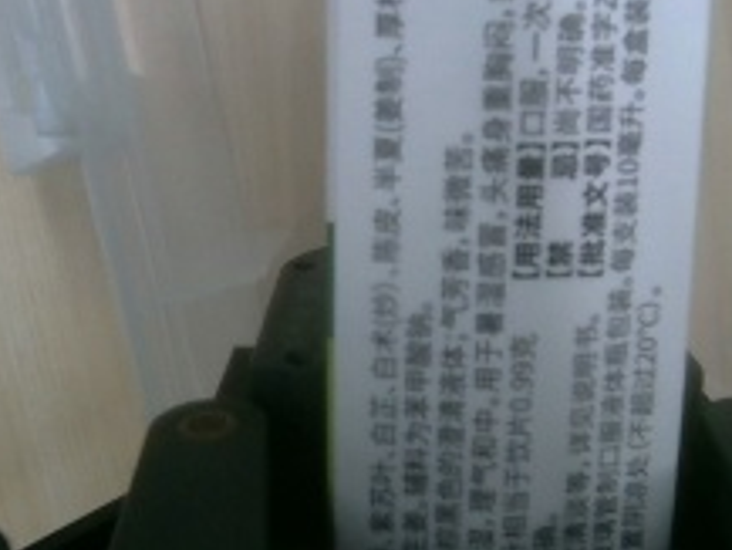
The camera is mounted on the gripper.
Q: Work out how far the point at (683, 237) is from the camera's viewpoint.
A: 6cm
Q: What's the camera depth reading for the point at (446, 430)?
A: 7cm
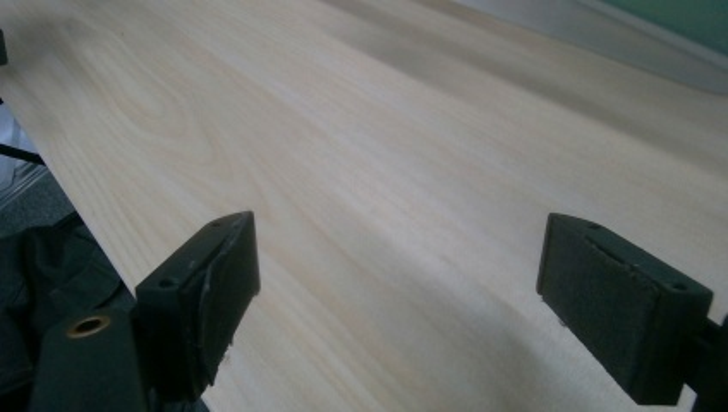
Q: Work out how far the point at (653, 45) is from the camera's viewpoint.
A: 17cm
Q: What's the camera depth reading for the point at (598, 205)?
A: 14cm
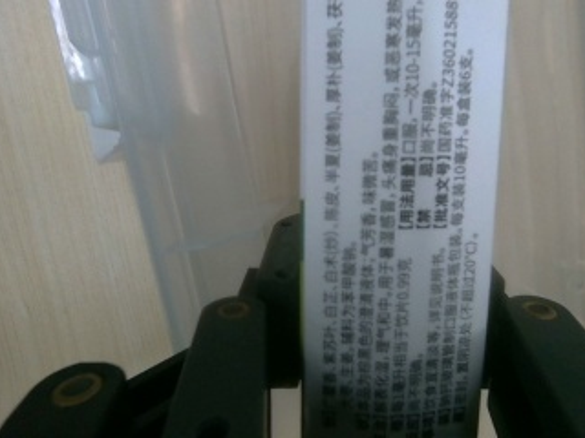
Q: Work out how far the point at (373, 269) is from the camera's viewpoint.
A: 6cm
Q: What's the camera depth reading for the point at (37, 323)?
A: 21cm
